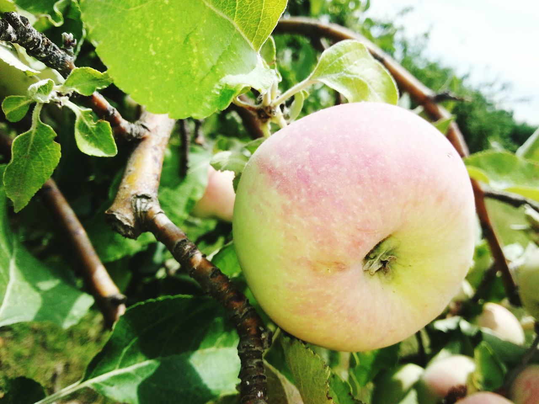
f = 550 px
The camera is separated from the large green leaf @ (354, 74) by 18 cm.
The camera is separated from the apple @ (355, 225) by 15 cm.
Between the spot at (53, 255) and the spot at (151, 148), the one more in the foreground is the spot at (151, 148).
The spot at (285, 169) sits 15 cm from the camera.
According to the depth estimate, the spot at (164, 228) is 17 cm from the camera.
